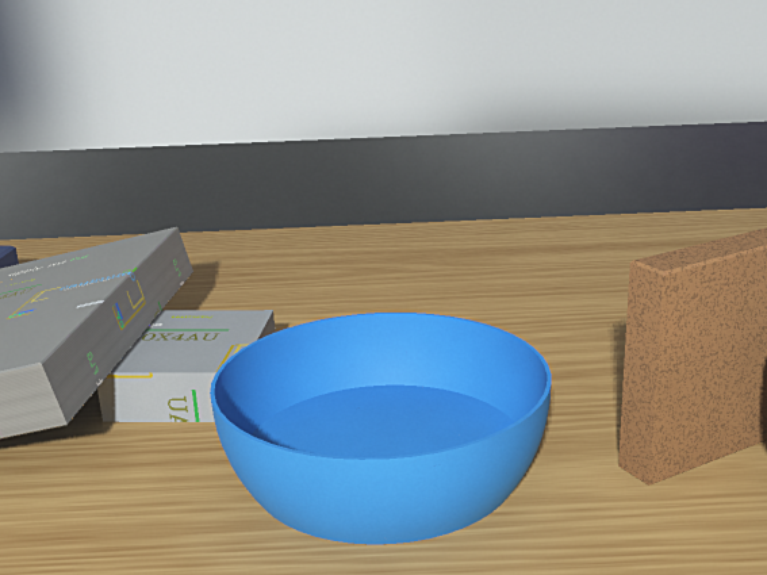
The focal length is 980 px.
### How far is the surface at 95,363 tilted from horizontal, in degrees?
77°

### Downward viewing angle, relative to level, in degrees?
20°

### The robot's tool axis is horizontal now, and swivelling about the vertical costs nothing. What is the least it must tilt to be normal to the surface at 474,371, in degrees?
16°

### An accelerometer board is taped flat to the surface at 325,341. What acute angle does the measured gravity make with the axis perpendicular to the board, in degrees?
84°

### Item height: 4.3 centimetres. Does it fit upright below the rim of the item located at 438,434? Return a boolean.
false

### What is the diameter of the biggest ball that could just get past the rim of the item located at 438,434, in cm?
10.0 centimetres

